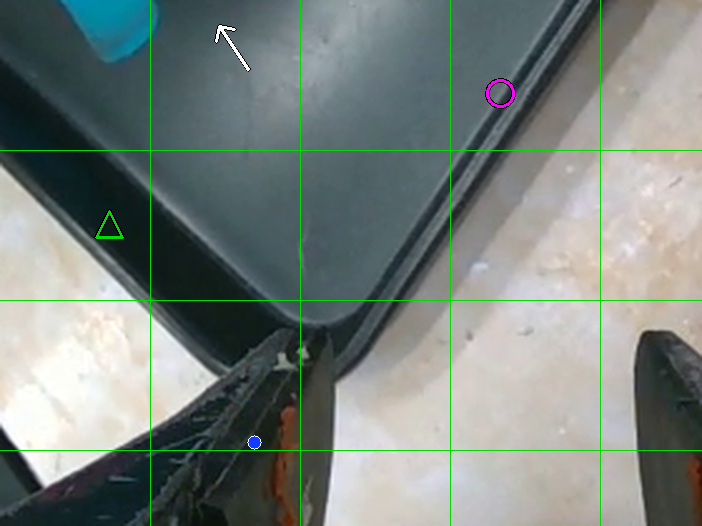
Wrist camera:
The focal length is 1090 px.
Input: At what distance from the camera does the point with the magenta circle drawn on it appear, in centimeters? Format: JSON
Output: {"value_cm": 28.8}
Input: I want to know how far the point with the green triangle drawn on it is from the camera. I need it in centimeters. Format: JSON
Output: {"value_cm": 34.2}
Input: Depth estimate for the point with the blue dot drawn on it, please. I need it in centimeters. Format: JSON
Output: {"value_cm": 11.0}
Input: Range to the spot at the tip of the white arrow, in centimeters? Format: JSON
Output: {"value_cm": 33.5}
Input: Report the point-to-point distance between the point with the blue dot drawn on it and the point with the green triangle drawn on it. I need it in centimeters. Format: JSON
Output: {"value_cm": 24.2}
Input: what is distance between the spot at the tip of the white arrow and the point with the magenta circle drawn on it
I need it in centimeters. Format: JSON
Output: {"value_cm": 9.6}
